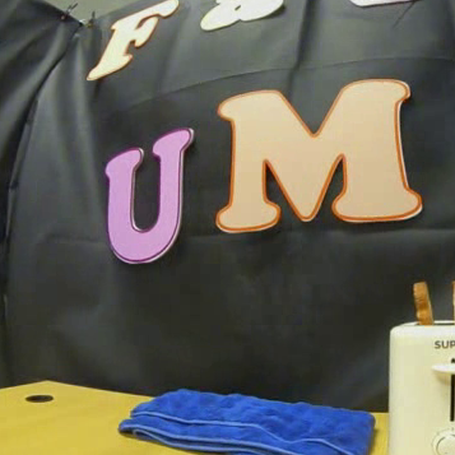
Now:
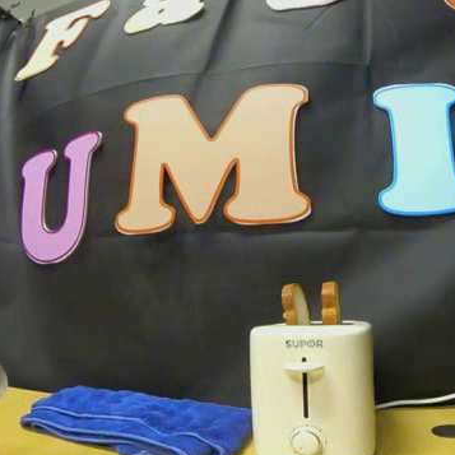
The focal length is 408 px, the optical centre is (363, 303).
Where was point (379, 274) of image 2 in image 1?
out of view
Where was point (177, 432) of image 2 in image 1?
[303, 439]
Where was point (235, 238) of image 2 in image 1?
[343, 237]
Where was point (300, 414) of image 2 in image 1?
[445, 418]
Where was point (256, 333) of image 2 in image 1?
[397, 333]
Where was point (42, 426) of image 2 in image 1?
[145, 433]
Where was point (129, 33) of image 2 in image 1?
[207, 30]
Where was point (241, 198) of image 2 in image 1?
[349, 195]
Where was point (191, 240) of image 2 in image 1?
[298, 238]
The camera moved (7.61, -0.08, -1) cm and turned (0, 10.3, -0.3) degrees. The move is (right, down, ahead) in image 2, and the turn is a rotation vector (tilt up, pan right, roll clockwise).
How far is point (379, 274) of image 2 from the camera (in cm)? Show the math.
Match in image 1: out of view, so can't triangulate
Depth by eye: about 71.6 cm
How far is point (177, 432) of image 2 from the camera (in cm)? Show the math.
Match in image 1: (303, 439)
Lens distortion: too large to triangulate
Depth by eye: about 43.7 cm
